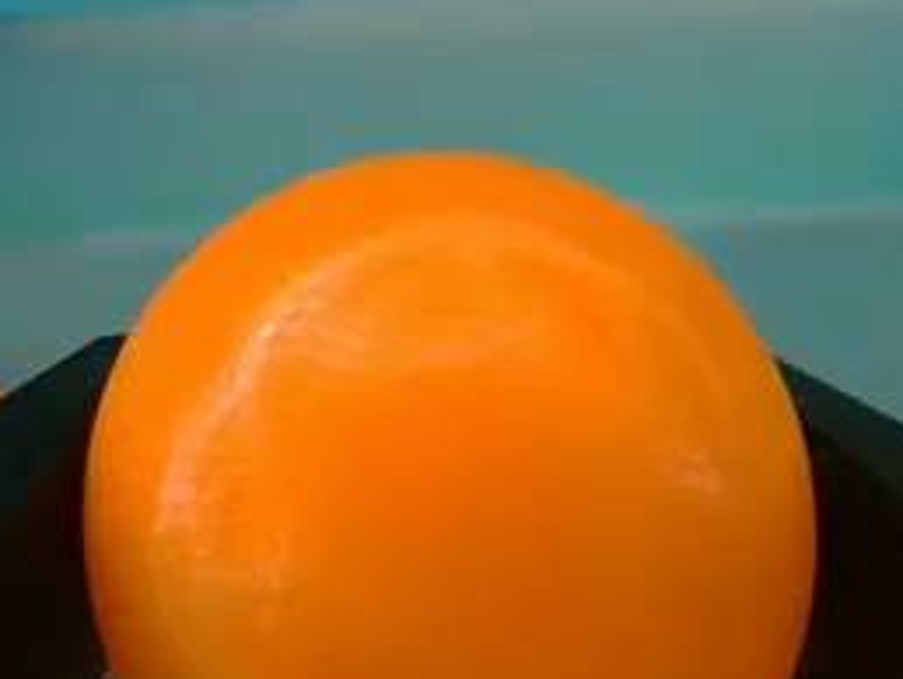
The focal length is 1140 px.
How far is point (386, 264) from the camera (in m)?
0.067
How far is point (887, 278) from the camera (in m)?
0.142
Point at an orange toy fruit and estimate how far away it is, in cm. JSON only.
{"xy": [453, 502], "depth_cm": 6.3}
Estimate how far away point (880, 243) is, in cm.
14.3
